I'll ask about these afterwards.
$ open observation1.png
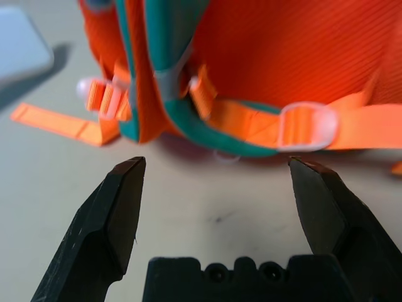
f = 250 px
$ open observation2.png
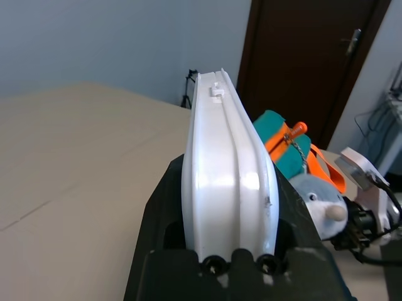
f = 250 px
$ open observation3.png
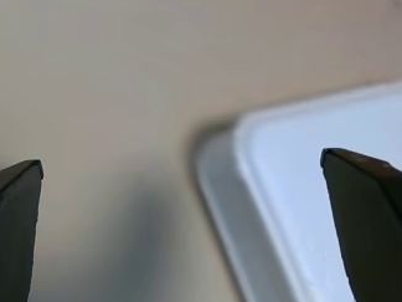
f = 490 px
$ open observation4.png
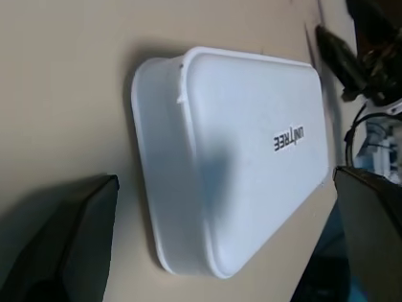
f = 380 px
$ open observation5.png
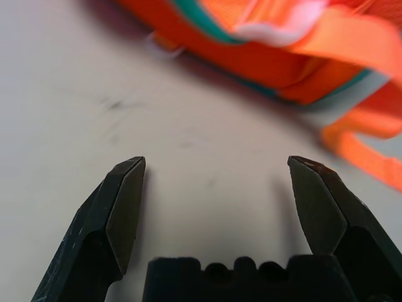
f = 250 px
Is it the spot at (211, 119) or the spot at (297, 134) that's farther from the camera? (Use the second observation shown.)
the spot at (297, 134)
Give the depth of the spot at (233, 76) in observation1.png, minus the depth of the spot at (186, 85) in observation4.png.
2 in
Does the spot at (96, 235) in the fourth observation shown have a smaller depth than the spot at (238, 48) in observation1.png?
yes
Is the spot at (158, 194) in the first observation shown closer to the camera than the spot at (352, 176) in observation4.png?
no
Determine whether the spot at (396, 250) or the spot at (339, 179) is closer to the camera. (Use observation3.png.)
the spot at (396, 250)
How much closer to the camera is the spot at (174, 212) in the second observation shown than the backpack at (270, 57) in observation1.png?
3 in
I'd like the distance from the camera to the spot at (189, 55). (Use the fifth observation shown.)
7 in
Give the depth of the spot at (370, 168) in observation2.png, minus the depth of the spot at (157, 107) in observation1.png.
6 in
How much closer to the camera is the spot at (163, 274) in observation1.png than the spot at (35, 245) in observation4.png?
1 in
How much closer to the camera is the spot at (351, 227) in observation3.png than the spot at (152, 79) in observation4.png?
1 in
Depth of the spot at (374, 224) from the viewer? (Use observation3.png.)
4 in
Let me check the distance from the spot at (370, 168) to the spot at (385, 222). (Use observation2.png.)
3 in
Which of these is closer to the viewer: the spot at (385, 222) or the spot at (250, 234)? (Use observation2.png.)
the spot at (250, 234)
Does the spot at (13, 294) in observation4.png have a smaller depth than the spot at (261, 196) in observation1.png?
yes
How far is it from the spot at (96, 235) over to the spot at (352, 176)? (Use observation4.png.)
3 in
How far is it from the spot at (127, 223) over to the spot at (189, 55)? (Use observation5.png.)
5 in
